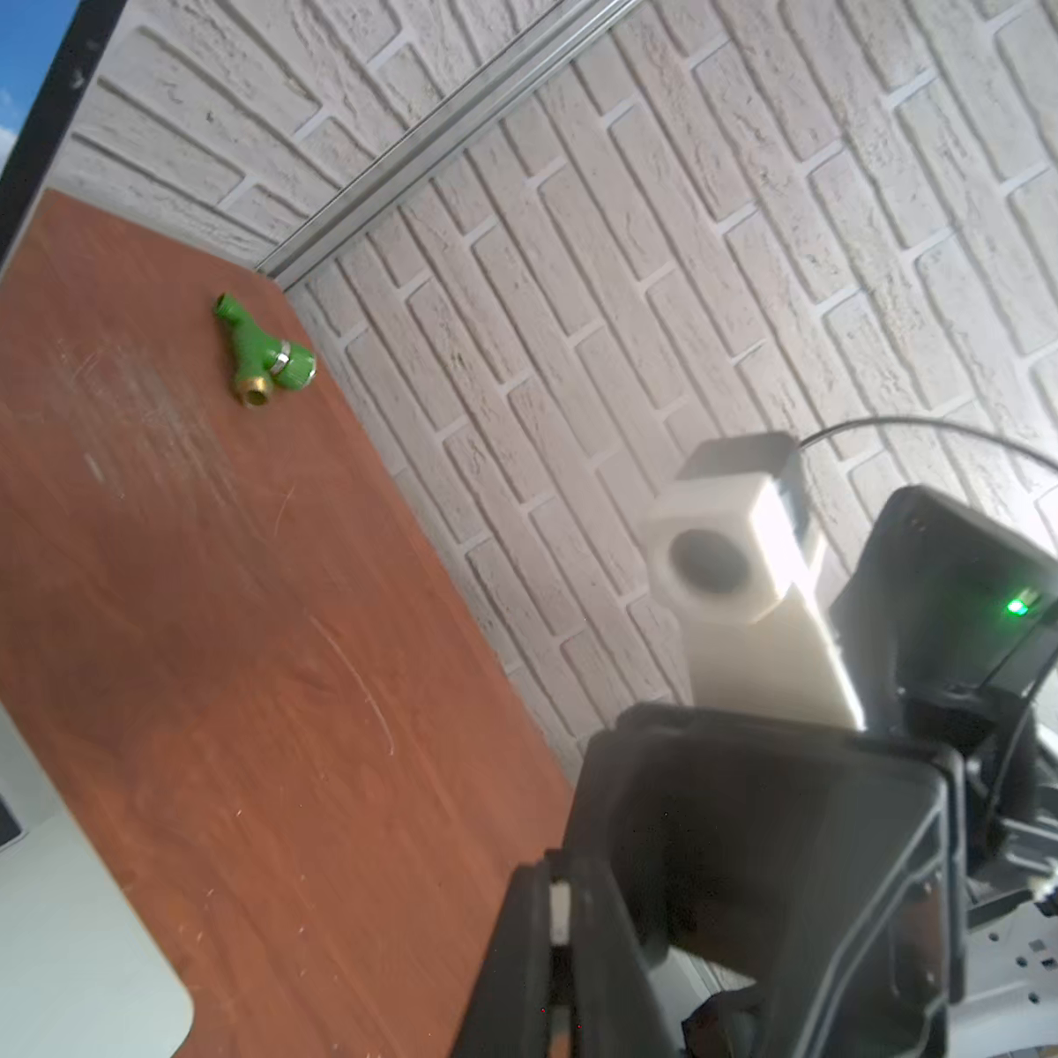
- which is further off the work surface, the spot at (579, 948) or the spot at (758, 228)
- the spot at (758, 228)
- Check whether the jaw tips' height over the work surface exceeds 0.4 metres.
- no
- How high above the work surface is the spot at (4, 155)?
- 0.144 metres
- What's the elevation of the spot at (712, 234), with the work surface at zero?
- 0.412 metres
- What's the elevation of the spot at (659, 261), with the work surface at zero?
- 0.356 metres
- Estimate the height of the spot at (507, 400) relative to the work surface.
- 0.145 metres
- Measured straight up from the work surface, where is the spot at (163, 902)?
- 0.000 metres
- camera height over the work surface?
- 0.264 metres
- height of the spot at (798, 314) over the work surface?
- 0.445 metres
